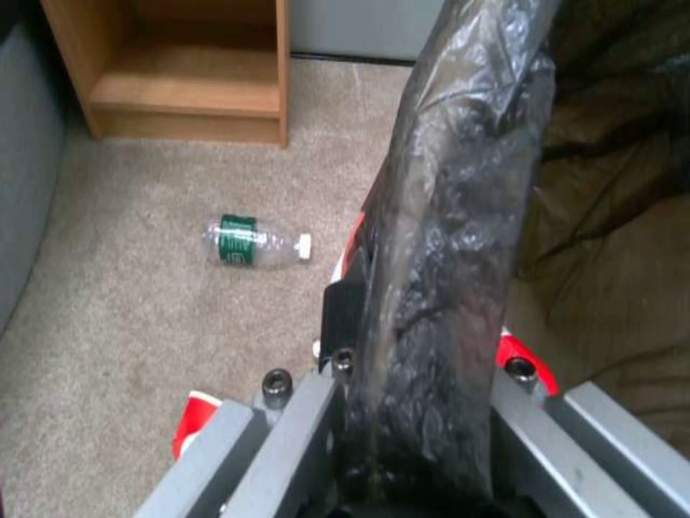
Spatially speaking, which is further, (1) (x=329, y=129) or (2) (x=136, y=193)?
(1) (x=329, y=129)

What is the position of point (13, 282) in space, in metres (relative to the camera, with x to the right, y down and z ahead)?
(-0.483, 0.021, 0.503)

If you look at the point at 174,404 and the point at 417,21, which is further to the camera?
the point at 417,21

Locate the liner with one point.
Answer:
(446, 251)

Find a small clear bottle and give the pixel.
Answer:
(256, 243)

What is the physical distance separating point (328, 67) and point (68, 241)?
0.672 meters

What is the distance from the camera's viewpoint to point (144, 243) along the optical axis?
58.9 centimetres

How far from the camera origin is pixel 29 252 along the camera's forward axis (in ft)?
1.752

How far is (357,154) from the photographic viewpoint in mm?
775

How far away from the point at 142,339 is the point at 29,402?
141mm

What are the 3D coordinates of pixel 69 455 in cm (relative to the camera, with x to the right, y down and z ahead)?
(-34.3, 18.0, 43.0)

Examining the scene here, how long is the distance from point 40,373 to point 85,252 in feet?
0.519

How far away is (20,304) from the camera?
51.1 centimetres

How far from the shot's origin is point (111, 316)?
0.522 m

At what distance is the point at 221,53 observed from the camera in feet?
2.586

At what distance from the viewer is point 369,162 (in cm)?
76.5

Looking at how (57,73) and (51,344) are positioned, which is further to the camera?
(57,73)

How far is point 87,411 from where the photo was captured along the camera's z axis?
456 millimetres

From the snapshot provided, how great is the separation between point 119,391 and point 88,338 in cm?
8.6
